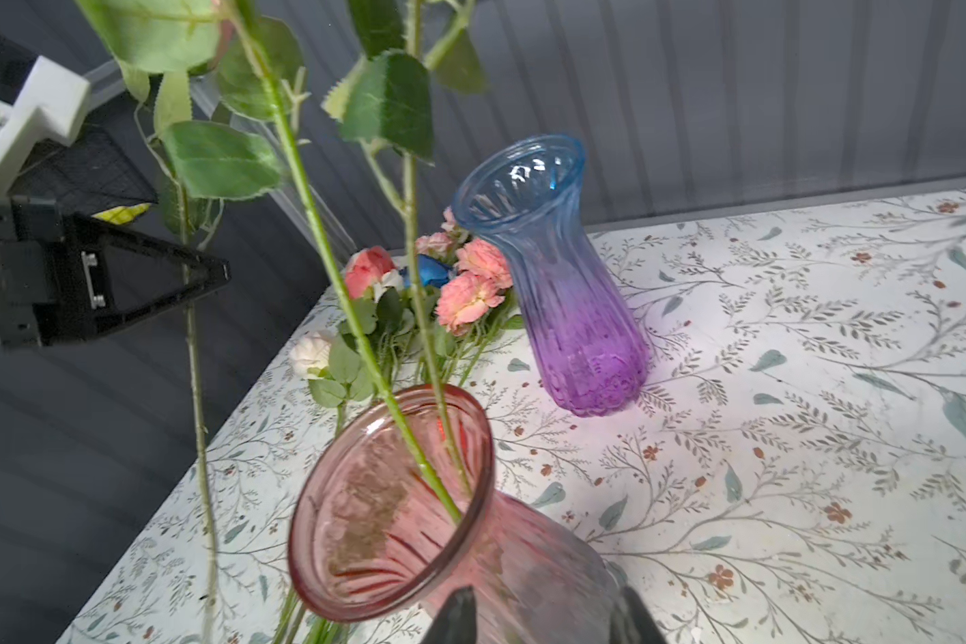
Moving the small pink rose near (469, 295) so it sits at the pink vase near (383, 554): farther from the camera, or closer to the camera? closer
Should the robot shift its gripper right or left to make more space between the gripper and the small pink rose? right
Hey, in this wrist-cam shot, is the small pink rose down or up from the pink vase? up
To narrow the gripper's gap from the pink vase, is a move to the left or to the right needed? left
